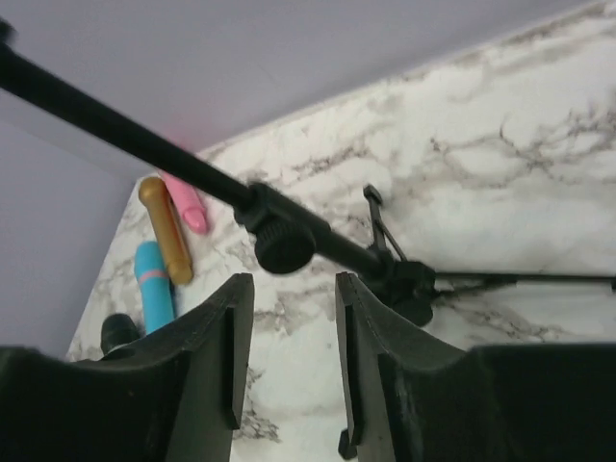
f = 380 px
Which way sideways should the gold cylinder at 155,196 move so that it sits halfway across the photo horizontally? Answer: right
Is the round knob at 285,247 to the left or right of the gold cylinder at 155,196 in the image? Answer: right
Given a 2 in finger opening, is the round knob at 285,247 too wide? Answer: nope
To reach the round knob at 285,247, which is stationary, would the gold cylinder at 155,196 move closer to the camera or farther from the camera? Answer: closer
